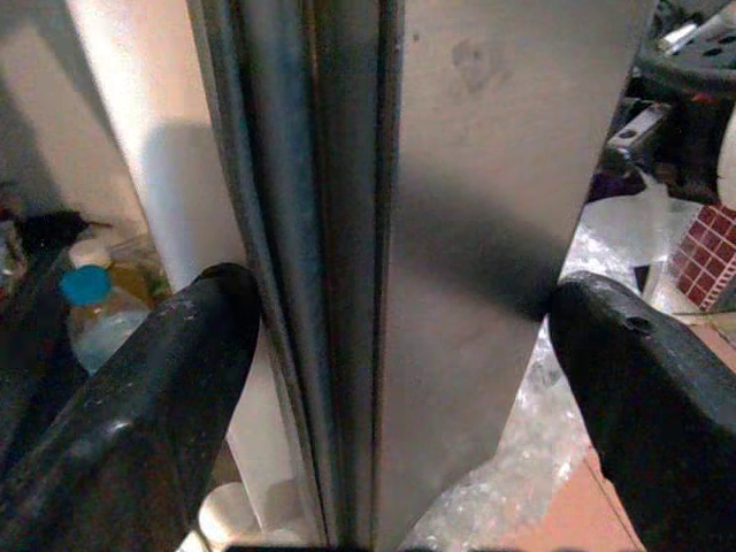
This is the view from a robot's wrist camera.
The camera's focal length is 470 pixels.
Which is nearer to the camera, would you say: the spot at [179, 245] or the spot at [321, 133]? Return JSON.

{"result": "spot at [321, 133]"}

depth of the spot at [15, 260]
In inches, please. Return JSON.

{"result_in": 18.8}

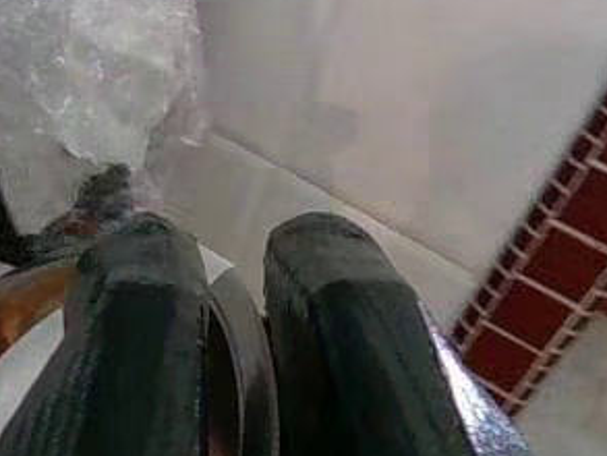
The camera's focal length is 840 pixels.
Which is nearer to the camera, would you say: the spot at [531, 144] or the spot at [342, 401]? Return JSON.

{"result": "spot at [342, 401]"}

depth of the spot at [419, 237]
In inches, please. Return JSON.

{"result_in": 24.6}

